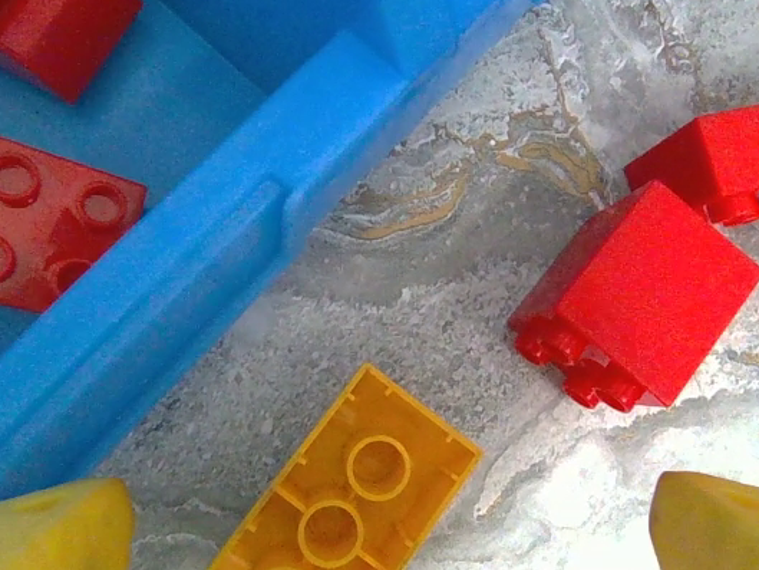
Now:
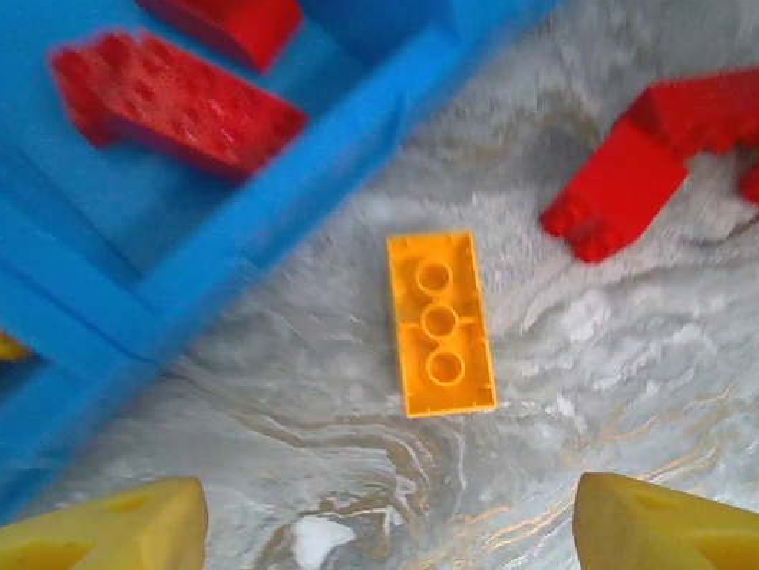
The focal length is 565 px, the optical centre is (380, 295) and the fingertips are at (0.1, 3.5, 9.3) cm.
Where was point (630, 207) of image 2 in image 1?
[660, 343]
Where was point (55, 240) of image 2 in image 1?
out of view
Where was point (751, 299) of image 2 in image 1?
out of view
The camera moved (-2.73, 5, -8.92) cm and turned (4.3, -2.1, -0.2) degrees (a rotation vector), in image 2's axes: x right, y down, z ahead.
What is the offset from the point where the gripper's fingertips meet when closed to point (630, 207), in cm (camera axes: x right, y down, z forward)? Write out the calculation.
Match in image 1: (660, 343)
Lens distortion: small
Without the rotation = (660, 343) rotated by (-4.3, 2.1, 0.2) degrees = (689, 388)
Parallax in y = 388 − 207 = 181 px
Pixels from centre = 388 − 295 = 93 px
Depth = (focal length × move down − pixels from centre × move ahead) ÷ parallax = (565 × 5 − 93 × (-8.92)) ÷ 181 = (2825 − (-829.56)) ÷ 181 = 3654.56 ÷ 181 = 20.2 cm
Right of the camera = (x − centre x) × depth ÷ focal length = (630 − 380) × 20.2 ÷ 565 = 8.9 cm
Down from the camera = (y − centre y) × depth ÷ focal length = (207 − 295) × 20.2 ÷ 565 = -3.1 cm
From the fingertips = (right, down, depth) − fingertips = (8.9, -3.1, 20.2) − (0.1, 3.5, 9.3) = (8.8, -6.6, 10.9) cm
Between the fingers? no
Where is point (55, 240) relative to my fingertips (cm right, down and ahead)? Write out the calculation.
Match in image 1: out of view, so can't triangulate
Depth ≈ 12.7 cm
Right of the camera = (x − centre x) × depth ÷ focal length = (55 − 380) × 12.7 ÷ 565 = -7.3 cm
Down from the camera = (y − centre y) × depth ÷ focal length = (240 − 295) × 12.7 ÷ 565 = -1.2 cm
From the fingertips = (right, down, depth) − fingertips = (-7.3, -1.2, 12.7) − (0.1, 3.5, 9.3) = (-7.4, -4.7, 3.4) cm
Between the fingers? no
